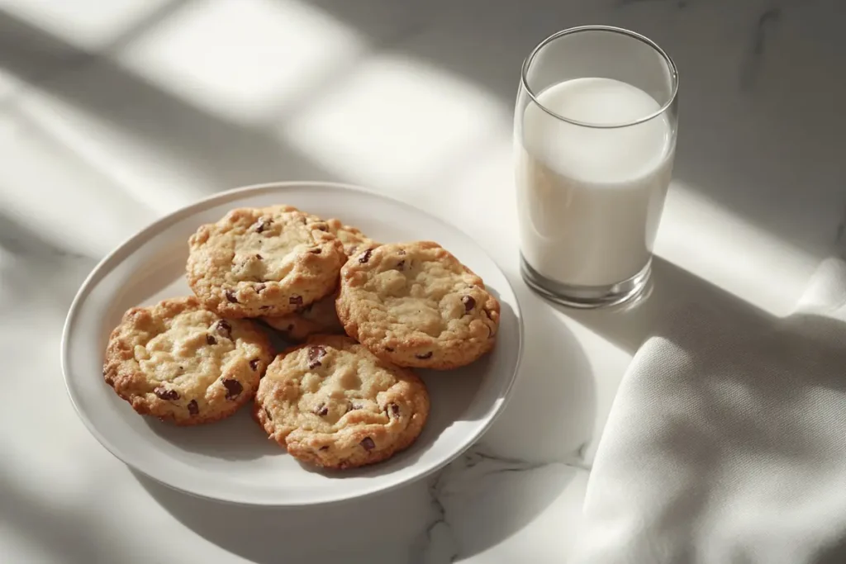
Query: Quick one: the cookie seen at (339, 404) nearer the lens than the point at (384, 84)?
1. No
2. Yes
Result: 2.
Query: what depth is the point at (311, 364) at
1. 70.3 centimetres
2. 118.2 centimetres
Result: 1.
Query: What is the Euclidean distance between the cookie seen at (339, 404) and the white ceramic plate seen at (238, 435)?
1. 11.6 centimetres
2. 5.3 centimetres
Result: 2.
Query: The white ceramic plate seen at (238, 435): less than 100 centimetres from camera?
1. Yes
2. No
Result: 1.
